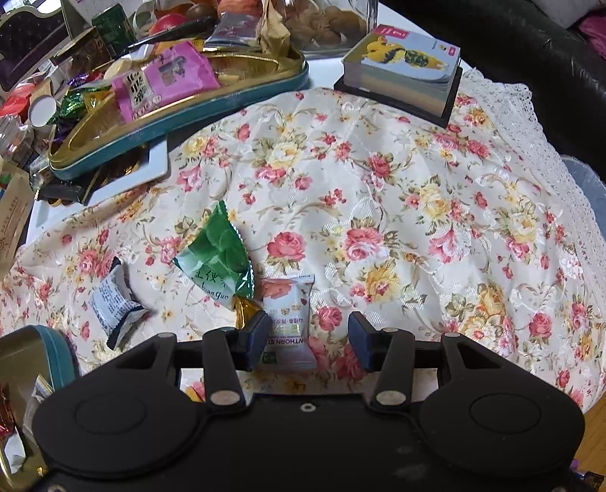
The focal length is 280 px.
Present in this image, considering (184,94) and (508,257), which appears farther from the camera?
(184,94)

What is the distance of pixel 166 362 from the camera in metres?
0.069

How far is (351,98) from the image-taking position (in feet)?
0.840

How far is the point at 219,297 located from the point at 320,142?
5.98 inches

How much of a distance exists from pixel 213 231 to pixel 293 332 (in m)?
0.084

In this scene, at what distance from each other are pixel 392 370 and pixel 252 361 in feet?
0.171

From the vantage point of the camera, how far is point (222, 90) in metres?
0.231

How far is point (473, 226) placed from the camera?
0.665ft

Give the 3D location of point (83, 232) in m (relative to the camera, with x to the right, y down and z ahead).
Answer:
(-0.235, -0.017, 0.223)

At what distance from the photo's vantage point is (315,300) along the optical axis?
188 millimetres

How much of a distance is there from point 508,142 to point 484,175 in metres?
0.074

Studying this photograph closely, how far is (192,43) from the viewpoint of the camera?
8.80 inches

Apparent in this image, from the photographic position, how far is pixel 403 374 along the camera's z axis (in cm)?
6.5

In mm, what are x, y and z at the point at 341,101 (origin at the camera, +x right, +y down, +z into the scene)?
(31, -147, 254)

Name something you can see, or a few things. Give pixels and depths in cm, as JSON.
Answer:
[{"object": "hawthorn snack packet", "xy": [289, 322], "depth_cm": 17.8}]

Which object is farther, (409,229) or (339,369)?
(409,229)

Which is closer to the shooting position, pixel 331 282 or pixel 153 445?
pixel 153 445

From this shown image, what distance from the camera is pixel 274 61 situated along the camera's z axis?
242mm
